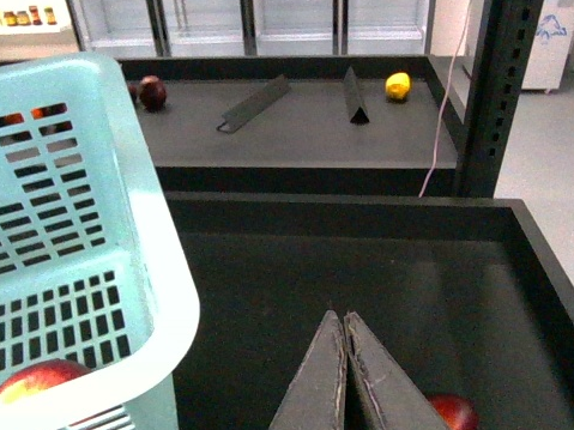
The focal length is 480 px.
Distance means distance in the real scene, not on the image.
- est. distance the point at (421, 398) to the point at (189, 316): 14.4 centimetres
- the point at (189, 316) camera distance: 20.3 centimetres
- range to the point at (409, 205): 76.3 centimetres
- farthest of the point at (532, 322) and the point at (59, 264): the point at (532, 322)
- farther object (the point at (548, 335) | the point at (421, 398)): the point at (548, 335)
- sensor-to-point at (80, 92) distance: 38.1 centimetres
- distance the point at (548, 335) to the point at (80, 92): 60.2 centimetres
